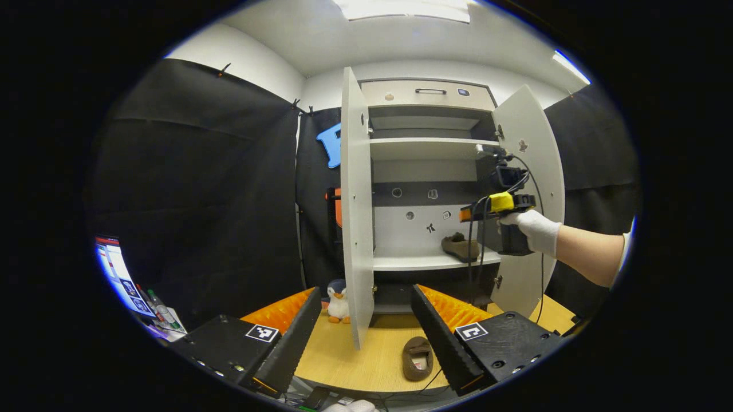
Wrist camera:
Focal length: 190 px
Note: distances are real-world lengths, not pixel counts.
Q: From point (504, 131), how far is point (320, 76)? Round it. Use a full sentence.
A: As the crow flies, point (504, 131) to point (320, 76) is 216 cm.
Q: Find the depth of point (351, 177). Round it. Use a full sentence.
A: The depth of point (351, 177) is 31 cm.
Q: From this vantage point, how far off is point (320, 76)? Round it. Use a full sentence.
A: The camera is separated from point (320, 76) by 159 cm.
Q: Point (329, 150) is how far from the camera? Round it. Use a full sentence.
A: Point (329, 150) has a depth from the camera of 136 cm.
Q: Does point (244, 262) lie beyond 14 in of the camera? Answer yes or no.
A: Yes.
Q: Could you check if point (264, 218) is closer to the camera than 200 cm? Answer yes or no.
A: Yes.
